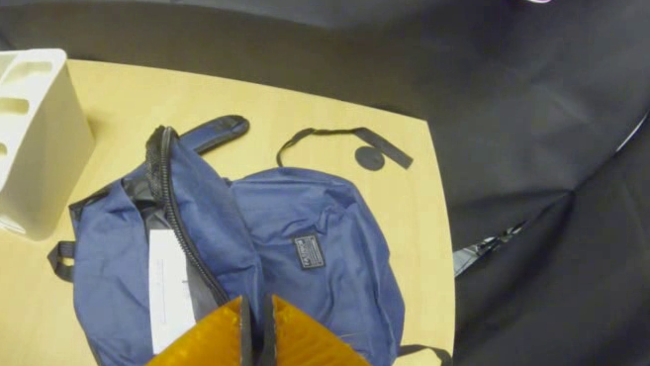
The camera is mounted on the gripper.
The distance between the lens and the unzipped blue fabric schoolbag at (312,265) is 36.8 centimeters.
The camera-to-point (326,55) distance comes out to 54.3 centimeters.
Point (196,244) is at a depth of 14.6 centimeters.
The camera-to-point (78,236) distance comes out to 32.4 centimeters.
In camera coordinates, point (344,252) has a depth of 38.7 centimeters.
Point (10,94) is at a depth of 27.1 centimeters.
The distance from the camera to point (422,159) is 60.7 centimeters.
